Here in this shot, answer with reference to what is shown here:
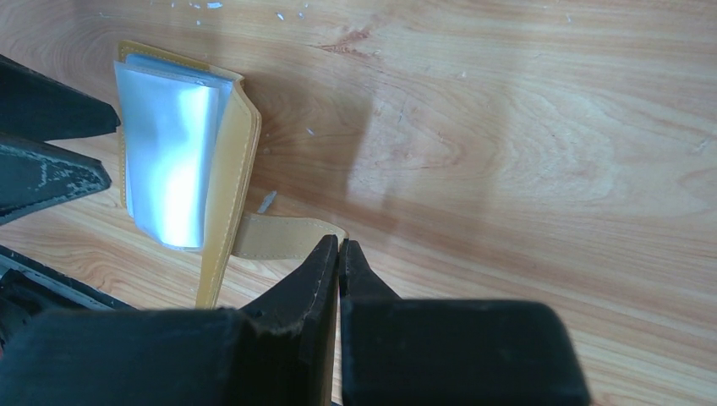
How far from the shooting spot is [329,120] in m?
0.17

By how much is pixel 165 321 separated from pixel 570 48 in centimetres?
15.3

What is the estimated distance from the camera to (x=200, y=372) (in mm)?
30

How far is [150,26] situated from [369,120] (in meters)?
0.14

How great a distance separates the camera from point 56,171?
0.14 meters

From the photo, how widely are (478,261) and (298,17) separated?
13.9cm

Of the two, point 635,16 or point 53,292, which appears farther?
point 53,292

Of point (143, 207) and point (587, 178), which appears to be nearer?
point (587, 178)

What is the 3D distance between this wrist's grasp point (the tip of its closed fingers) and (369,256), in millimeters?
40

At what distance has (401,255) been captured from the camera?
0.18 meters

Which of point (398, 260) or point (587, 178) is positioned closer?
point (587, 178)

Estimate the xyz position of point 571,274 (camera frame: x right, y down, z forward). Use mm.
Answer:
(92, 31, 153)

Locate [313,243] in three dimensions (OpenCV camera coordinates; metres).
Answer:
(-0.020, 0.020, 0.173)

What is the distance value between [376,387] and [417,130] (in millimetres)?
141

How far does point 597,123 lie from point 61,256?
0.37 meters

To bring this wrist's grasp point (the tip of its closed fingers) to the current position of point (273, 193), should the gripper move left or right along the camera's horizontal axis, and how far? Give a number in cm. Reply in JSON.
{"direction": "left", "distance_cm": 3.8}

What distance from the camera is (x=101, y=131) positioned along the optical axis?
0.19 meters

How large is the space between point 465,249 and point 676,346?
0.09m

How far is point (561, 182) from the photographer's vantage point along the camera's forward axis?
0.14 m

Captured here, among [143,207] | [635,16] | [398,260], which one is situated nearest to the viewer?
[635,16]

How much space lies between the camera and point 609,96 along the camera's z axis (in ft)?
0.43

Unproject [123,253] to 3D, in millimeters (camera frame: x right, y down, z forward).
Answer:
(-165, 37, 258)

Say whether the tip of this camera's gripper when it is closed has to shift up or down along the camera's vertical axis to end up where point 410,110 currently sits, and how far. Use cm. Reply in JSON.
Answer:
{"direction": "up", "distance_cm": 5.8}

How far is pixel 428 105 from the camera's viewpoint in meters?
0.15

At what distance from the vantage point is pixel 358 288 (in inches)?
3.62

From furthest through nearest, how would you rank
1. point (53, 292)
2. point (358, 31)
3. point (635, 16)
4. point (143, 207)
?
point (53, 292) → point (143, 207) → point (358, 31) → point (635, 16)

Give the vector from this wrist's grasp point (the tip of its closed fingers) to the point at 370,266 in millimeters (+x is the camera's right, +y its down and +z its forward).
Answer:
(14, 15, 37)
